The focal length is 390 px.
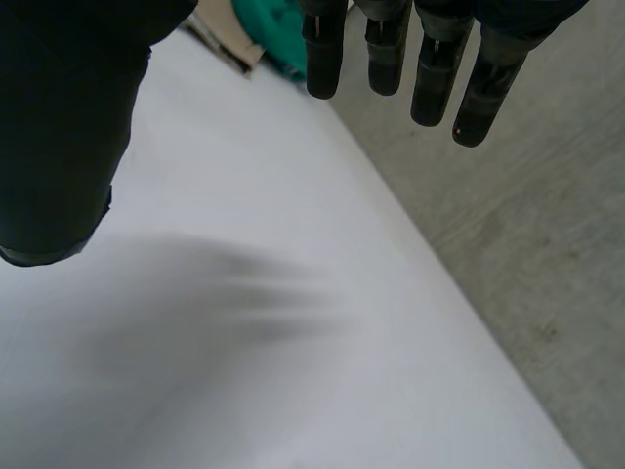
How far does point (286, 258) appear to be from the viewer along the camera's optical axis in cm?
30.1

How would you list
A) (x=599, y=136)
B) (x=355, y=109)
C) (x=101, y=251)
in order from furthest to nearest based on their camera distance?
(x=355, y=109) > (x=599, y=136) > (x=101, y=251)

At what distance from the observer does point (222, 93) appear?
0.428 metres

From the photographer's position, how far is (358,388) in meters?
0.259

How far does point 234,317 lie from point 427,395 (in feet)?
0.639

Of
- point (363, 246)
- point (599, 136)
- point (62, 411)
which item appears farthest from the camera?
point (599, 136)

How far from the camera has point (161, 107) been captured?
1.024 ft

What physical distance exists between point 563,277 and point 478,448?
35.8 cm

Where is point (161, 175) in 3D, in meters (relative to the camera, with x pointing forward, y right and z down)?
(0.256, -0.099, -0.037)

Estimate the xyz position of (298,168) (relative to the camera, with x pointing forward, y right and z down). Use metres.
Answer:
(0.447, -0.012, -0.073)

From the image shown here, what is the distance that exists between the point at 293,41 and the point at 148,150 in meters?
0.536

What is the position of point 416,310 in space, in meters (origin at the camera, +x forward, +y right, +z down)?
(0.429, 0.120, 0.088)

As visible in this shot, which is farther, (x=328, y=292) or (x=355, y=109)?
(x=355, y=109)

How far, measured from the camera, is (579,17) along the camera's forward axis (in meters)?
0.604

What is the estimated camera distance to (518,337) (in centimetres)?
59.1

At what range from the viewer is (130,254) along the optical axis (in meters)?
0.196

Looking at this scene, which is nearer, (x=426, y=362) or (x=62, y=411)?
(x=62, y=411)

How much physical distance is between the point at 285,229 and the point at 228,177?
64mm

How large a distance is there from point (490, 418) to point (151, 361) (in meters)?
0.360

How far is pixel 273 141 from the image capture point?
0.451 metres

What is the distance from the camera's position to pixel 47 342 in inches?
5.64

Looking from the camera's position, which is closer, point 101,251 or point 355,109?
point 101,251

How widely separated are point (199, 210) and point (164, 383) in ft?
0.409
